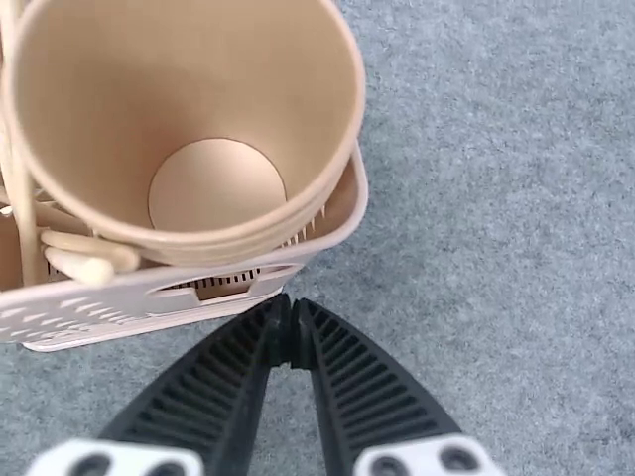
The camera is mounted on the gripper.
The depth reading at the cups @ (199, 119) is 16.7 centimetres.
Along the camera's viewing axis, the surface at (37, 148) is 9.7 centimetres out.
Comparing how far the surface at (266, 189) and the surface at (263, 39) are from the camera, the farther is the surface at (266, 189).
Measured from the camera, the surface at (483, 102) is 33.9 centimetres away.
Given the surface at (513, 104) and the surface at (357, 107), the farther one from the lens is the surface at (513, 104).
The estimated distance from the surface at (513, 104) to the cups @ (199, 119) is 26.8 centimetres.
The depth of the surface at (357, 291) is 28.5 centimetres.
